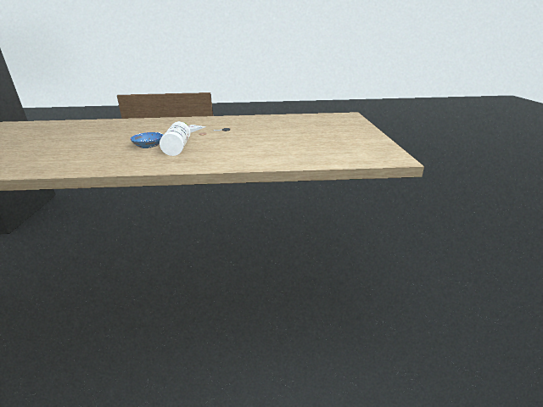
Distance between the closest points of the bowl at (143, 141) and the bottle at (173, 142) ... 16 millimeters
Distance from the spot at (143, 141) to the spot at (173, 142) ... 109 millimeters
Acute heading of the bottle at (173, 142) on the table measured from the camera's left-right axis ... 87 degrees
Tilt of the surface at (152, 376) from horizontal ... 0 degrees
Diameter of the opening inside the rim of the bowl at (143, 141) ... 86 millimeters
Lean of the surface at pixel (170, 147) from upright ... 0 degrees
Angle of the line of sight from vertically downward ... 61 degrees
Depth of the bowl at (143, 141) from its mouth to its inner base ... 20 millimeters
